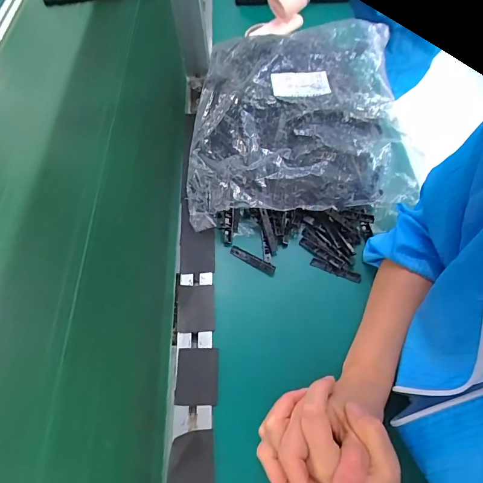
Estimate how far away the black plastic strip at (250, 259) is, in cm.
46.2
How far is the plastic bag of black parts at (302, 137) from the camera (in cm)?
53.0
